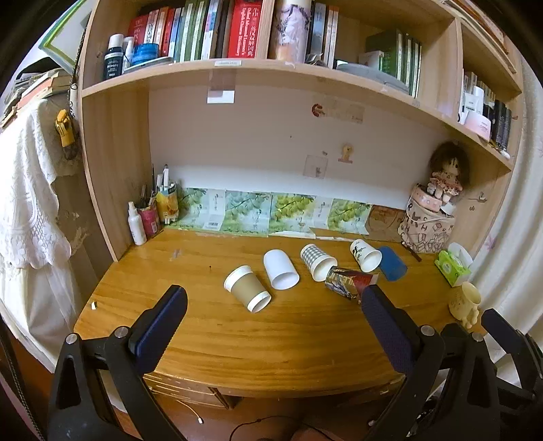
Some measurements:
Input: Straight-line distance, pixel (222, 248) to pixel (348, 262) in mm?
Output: 363 mm
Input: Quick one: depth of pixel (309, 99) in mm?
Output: 516 mm
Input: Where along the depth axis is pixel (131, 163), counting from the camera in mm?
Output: 490 mm
